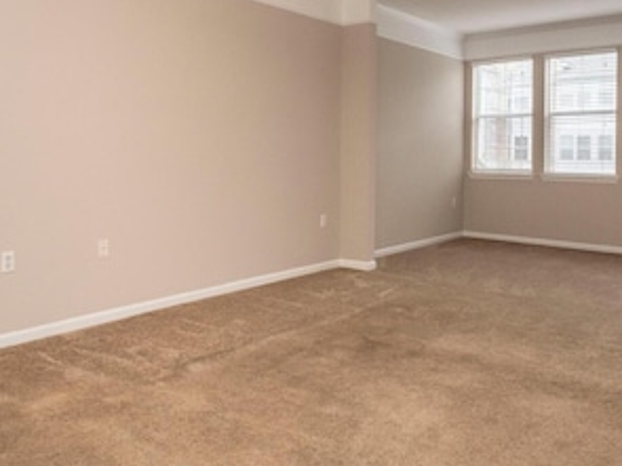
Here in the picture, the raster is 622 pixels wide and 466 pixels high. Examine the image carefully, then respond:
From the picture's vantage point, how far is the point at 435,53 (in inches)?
292

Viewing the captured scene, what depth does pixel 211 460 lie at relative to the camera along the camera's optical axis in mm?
2410

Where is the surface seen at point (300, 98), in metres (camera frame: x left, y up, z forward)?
(0.10, 1.28, 5.50)

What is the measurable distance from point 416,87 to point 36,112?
4734mm

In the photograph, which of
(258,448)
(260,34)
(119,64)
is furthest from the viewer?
(260,34)

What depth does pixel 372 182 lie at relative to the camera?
591cm

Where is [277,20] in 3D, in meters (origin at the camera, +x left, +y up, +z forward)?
(0.31, 1.91, 5.16)

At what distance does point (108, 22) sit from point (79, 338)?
2066 millimetres

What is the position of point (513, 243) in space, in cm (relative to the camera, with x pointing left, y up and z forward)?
(-257, -10, 774)

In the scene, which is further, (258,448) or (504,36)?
(504,36)

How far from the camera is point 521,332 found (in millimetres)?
4077

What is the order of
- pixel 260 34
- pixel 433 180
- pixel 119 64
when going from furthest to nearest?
pixel 433 180 > pixel 260 34 > pixel 119 64

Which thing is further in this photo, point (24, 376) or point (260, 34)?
point (260, 34)

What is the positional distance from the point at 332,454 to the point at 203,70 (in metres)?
3.12

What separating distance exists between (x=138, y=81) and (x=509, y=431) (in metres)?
3.15

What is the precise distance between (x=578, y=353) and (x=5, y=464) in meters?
3.04

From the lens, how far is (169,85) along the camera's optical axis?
4.32 meters

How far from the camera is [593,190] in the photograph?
284 inches

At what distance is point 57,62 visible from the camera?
3.64 metres

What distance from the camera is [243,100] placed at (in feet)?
16.2

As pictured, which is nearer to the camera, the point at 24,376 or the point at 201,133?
the point at 24,376

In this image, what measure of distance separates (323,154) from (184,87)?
182cm

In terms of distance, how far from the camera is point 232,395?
301 centimetres
